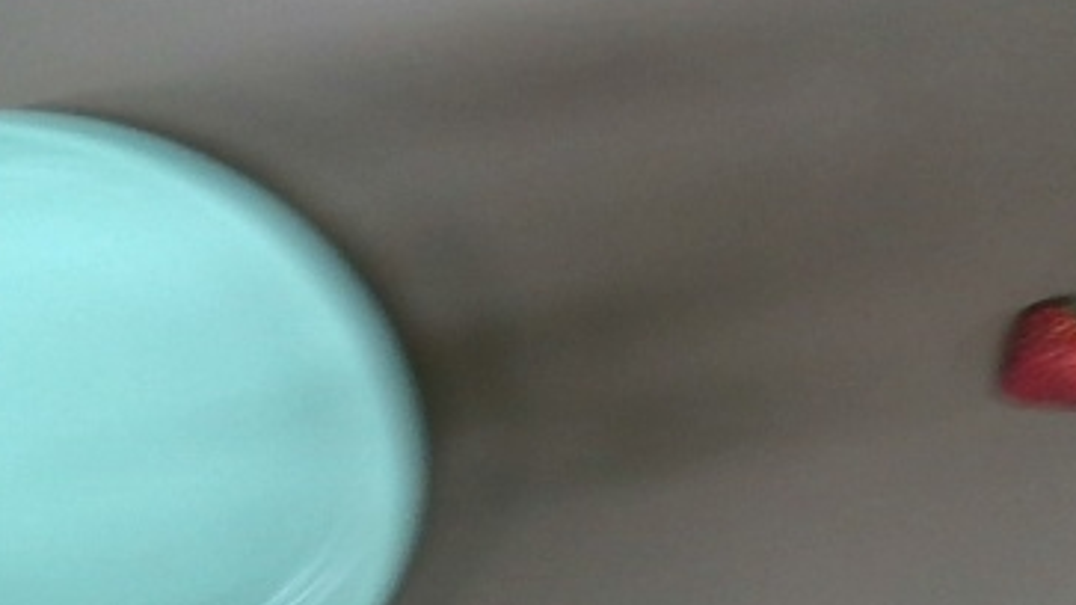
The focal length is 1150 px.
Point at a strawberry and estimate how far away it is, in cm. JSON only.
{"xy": [1068, 351], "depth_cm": 34.4}
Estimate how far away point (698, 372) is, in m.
0.354
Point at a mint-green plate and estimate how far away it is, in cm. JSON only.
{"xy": [51, 440], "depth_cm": 33.3}
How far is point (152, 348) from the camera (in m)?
0.326
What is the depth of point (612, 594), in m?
0.377
